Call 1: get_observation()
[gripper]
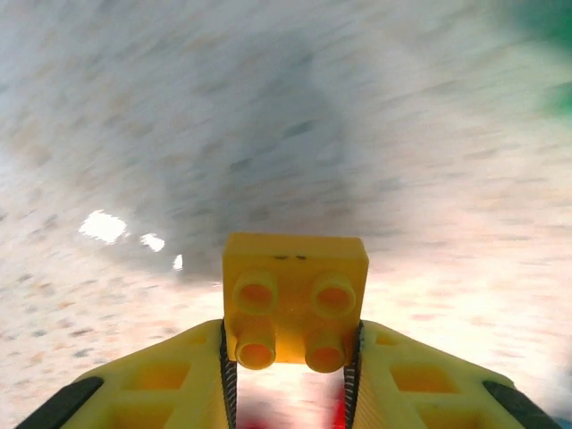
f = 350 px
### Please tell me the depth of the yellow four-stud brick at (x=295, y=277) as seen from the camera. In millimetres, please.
77 mm.

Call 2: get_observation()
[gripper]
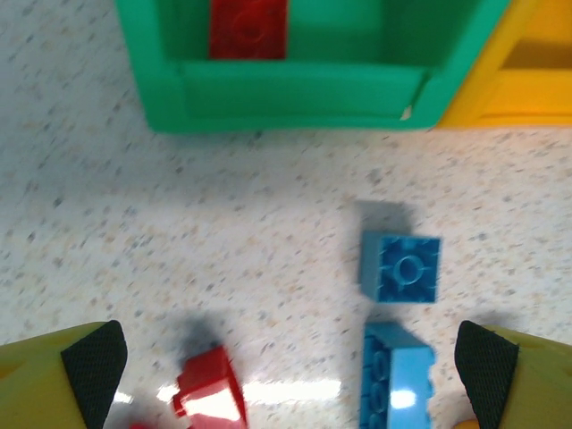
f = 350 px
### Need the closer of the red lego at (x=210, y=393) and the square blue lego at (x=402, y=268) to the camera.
The red lego.

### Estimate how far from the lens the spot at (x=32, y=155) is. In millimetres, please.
150 mm.

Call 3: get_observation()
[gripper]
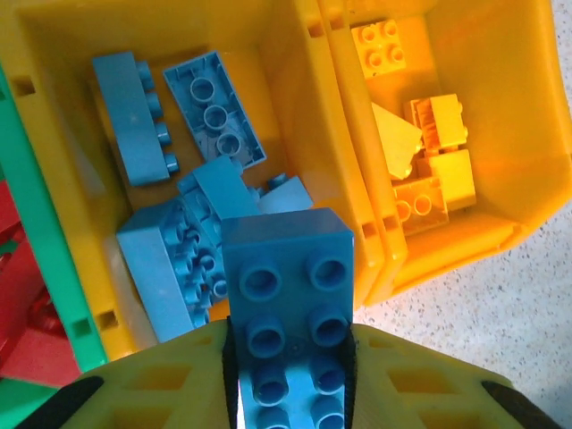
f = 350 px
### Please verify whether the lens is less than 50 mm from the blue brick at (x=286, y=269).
No.

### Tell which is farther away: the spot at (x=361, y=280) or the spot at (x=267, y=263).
The spot at (x=361, y=280).

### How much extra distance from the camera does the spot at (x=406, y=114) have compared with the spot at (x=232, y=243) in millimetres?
151 mm.

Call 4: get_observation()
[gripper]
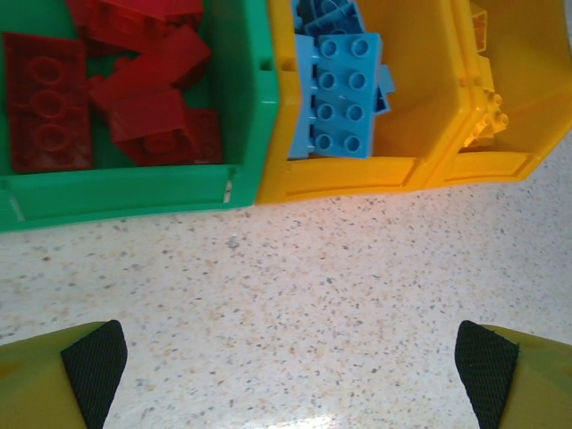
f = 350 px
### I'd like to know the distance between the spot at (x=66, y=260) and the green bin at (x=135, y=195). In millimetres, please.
58 mm.

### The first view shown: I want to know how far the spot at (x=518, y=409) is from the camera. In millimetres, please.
54 mm.

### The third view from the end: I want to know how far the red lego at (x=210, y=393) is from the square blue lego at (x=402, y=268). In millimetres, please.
101 mm.

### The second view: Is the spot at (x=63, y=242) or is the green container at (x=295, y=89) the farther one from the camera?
The spot at (x=63, y=242).

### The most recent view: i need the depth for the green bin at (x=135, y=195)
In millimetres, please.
159 mm.

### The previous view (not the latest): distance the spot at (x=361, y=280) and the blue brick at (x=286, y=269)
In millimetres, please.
95 mm.

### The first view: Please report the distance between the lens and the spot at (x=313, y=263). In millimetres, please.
76 mm.

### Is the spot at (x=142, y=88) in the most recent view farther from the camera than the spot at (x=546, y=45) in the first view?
Yes.

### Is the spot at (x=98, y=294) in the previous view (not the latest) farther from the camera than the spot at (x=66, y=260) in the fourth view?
No.

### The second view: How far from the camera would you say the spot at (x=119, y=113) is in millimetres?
156 mm.

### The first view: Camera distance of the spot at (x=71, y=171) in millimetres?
92 mm.

